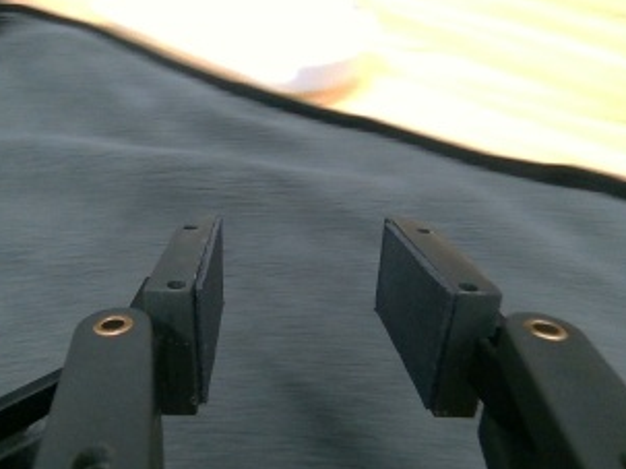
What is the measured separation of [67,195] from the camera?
0.587ft

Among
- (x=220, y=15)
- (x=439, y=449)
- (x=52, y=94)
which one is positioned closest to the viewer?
(x=439, y=449)

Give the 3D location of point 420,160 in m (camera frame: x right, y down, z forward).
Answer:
(0.046, -0.032, 0.202)

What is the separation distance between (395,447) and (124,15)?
0.820ft

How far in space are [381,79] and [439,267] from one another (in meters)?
0.174

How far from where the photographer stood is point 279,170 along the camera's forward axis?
0.194 meters

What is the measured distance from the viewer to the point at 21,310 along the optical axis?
0.483 ft

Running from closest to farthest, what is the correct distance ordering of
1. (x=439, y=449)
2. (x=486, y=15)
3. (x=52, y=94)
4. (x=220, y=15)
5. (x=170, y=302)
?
(x=170, y=302) < (x=439, y=449) < (x=52, y=94) < (x=220, y=15) < (x=486, y=15)

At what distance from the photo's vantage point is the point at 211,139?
0.203 m

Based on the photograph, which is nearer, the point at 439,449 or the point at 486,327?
the point at 486,327

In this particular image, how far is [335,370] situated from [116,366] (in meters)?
0.095

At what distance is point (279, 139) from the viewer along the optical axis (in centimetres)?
20.5

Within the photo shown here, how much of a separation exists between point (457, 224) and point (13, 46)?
0.846 feet

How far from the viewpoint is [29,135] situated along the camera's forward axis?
0.199 metres

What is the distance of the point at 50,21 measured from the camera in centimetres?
25.7

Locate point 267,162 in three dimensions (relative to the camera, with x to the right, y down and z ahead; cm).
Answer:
(-2.0, -3.2, 19.6)

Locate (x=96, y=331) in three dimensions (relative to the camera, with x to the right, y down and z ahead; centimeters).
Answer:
(-3.3, 1.5, 6.5)

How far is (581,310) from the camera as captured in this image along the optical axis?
0.162 m

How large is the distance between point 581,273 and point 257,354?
0.120 m

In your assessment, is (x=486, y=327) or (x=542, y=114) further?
(x=542, y=114)

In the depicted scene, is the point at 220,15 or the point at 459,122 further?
the point at 220,15

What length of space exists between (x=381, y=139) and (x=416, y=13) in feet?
0.381

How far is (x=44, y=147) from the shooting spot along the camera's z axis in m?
0.195
